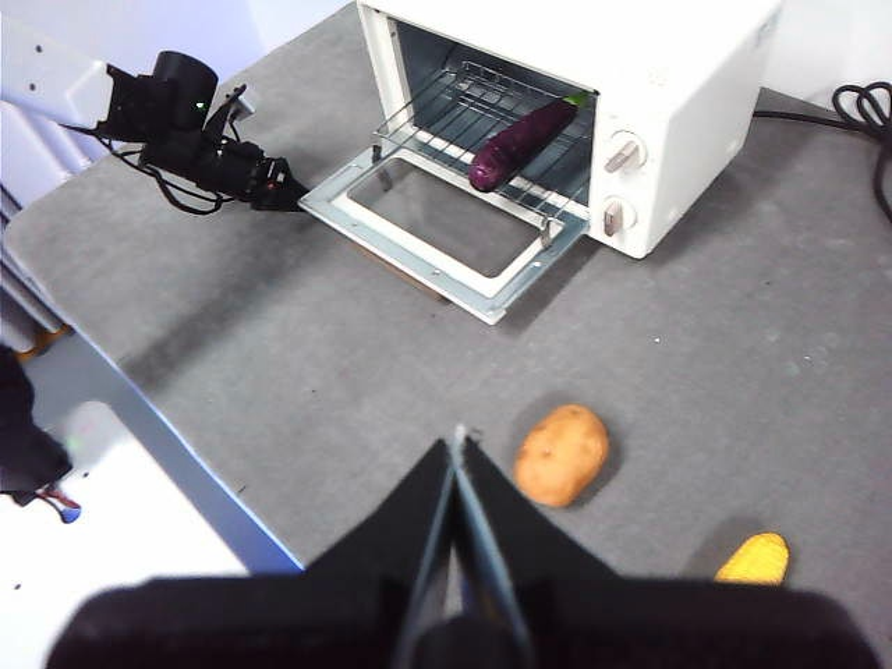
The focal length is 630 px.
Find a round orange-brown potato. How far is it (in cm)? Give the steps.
Location: (562, 453)
Edge pixels: (533, 428), (590, 481)
Span in the image = √((590 - 533)² + (481 - 428)²) = 78 px
True span ≈ 6.1 cm
Distance from the camera = focal length · true span / span in the image = 630 · 6.1 / 78 = 49.3 cm
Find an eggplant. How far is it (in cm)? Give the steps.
Location: (509, 152)
Edge pixels: (515, 123), (540, 151)
Span in the image = √((540 - 515)² + (151 - 123)²) = 38 px
True span ≈ 3.8 cm
Distance from the camera = focal length · true span / span in the image = 630 · 3.8 / 38 = 63.0 cm
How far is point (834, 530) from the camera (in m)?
0.49
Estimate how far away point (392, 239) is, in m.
0.66
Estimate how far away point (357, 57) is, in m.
0.94
